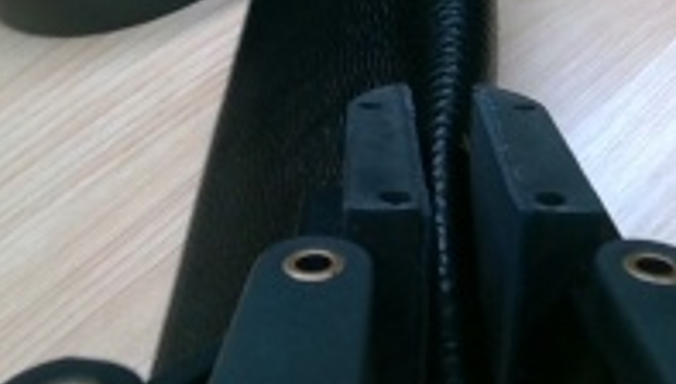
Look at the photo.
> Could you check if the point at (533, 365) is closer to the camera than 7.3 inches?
yes
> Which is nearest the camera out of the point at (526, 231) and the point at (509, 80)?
the point at (526, 231)
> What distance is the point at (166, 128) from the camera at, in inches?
9.1 inches
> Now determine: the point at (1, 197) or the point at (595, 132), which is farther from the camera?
the point at (1, 197)
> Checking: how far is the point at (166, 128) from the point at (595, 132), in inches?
5.0 inches
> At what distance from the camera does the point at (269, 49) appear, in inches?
7.6 inches
